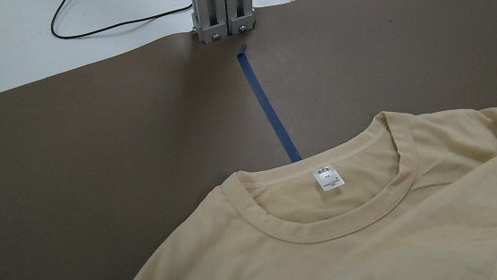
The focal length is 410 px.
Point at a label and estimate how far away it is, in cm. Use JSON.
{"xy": [328, 177], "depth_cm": 38.0}
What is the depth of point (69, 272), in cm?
34.6
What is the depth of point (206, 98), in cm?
43.6
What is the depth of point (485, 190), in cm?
37.0
